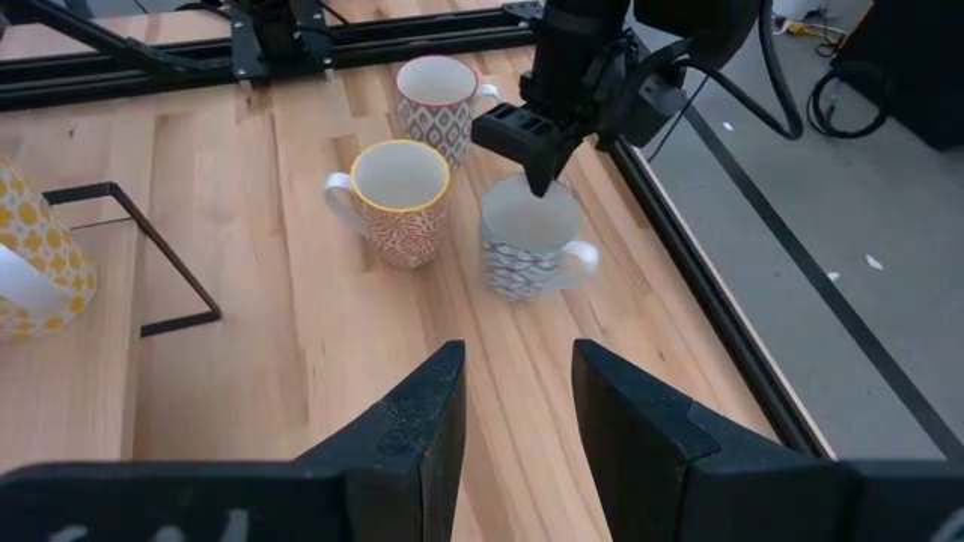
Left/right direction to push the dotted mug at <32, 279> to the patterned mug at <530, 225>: right.
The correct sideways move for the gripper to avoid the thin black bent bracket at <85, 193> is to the right.
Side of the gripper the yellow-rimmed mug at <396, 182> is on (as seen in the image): left
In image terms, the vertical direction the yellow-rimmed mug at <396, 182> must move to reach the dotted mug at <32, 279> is down.
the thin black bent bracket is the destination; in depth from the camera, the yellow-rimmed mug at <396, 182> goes closer
